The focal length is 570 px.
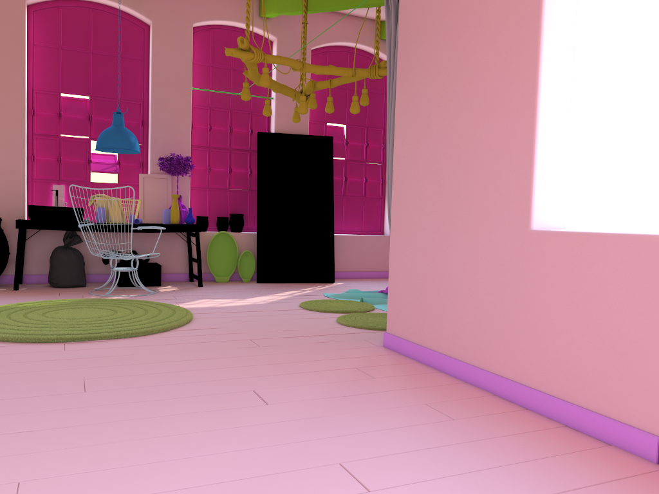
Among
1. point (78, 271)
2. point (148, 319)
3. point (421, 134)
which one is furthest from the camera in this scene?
point (78, 271)

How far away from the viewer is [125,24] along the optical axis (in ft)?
25.4

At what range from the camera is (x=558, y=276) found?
9.15 feet

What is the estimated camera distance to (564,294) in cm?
276

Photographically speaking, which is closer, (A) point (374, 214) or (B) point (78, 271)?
(B) point (78, 271)

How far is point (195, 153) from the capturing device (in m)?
8.25

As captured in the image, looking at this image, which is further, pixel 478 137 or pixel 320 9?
pixel 320 9

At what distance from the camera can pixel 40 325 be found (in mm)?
4392

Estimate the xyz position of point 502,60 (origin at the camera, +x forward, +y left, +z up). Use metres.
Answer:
(3.16, -0.96, 1.07)

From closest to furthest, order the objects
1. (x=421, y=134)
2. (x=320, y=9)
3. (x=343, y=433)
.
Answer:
(x=343, y=433) → (x=421, y=134) → (x=320, y=9)

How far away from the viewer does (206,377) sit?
10.9ft

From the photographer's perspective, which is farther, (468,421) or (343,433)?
(468,421)

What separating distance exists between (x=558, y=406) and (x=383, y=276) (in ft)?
21.8

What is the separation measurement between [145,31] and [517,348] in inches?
273

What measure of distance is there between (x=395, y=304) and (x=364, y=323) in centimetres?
93

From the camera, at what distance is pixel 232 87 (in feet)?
27.6

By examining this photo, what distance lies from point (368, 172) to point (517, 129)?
6451 mm

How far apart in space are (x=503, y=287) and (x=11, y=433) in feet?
8.12

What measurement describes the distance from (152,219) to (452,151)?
525cm

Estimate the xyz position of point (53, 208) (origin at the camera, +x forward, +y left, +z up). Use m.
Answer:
(6.71, 3.24, 0.54)

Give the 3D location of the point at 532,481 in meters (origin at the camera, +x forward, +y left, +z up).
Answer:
(2.11, -0.75, -0.84)

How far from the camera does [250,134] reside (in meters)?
8.55

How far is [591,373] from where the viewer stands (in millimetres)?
2611
